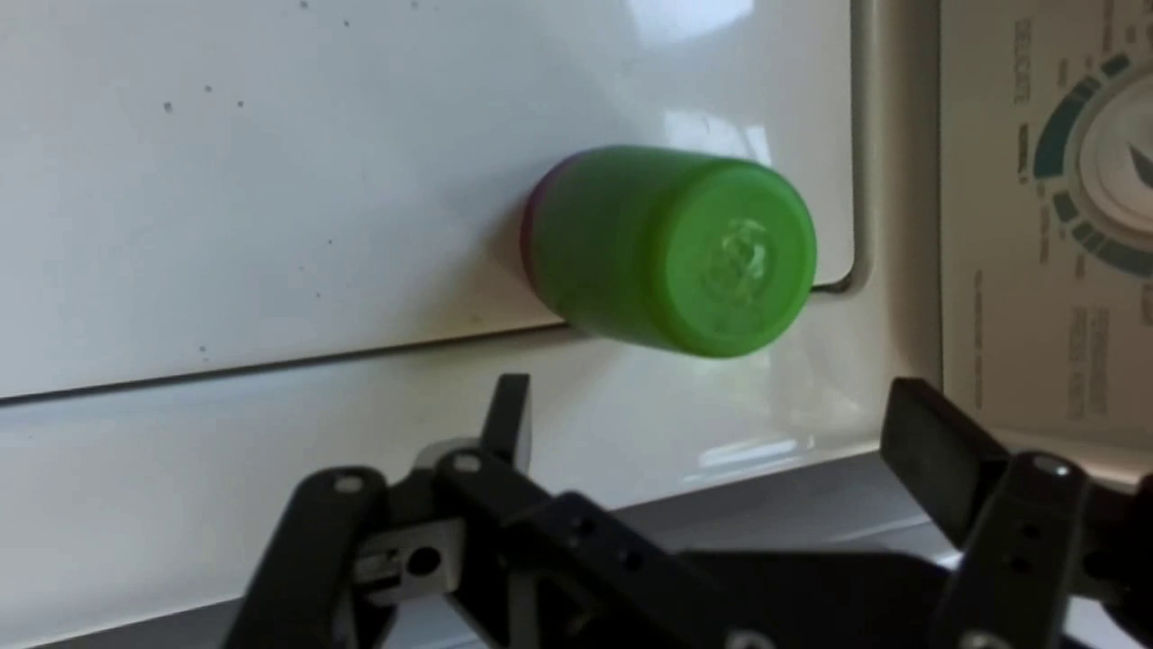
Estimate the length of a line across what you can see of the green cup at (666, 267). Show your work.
Physical size ~ 5.8 cm
Opposite edges: (654, 347), (684, 150)
Size in pixels = sqrt((684 - 654)**2 + (347 - 150)**2) = 199 px
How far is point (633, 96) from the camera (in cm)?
26.9
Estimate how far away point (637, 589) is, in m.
0.079
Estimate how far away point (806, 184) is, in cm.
30.0
